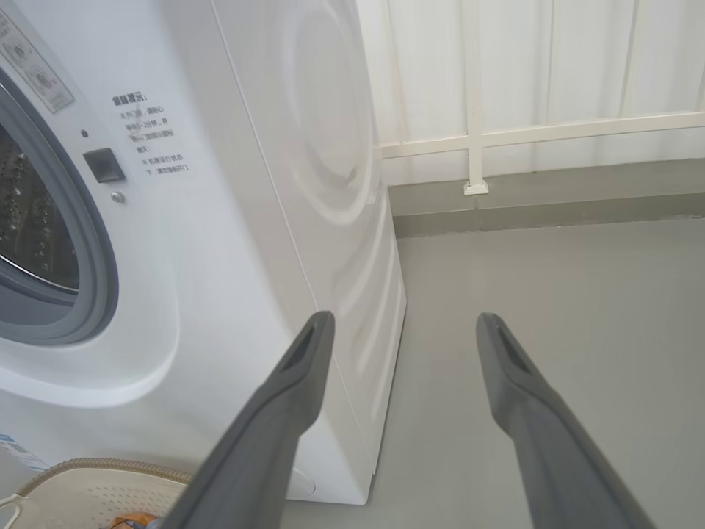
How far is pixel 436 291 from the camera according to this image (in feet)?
2.743

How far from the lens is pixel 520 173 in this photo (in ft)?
3.829

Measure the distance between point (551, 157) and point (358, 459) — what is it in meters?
1.108

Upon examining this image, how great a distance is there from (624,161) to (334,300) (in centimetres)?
116.6

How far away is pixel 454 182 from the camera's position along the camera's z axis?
1187 millimetres

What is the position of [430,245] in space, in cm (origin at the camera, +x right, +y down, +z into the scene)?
(22.4, -5.6, 103.0)

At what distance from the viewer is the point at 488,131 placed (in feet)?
3.471

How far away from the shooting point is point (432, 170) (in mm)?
1179

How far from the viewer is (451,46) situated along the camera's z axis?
0.982 metres

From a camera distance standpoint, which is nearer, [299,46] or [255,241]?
[255,241]

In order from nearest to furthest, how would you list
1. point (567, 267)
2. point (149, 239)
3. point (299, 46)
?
1. point (149, 239)
2. point (299, 46)
3. point (567, 267)

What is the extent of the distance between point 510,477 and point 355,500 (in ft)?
0.681

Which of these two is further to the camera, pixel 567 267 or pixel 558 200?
pixel 558 200

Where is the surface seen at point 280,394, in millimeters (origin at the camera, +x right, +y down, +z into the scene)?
(-16, 28, 78)

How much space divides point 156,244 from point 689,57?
1224 mm

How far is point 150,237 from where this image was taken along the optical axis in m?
0.293

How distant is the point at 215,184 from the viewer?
0.235 m

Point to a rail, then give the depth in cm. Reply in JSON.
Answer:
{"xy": [622, 117], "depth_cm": 91.2}
